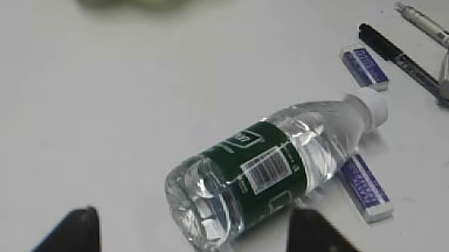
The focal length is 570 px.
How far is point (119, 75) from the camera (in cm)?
49.9
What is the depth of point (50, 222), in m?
0.40
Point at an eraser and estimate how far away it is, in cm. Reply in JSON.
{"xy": [367, 193], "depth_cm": 40.5}
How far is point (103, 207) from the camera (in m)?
0.41
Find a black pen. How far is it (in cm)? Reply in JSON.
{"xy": [370, 35], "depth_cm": 52.2}
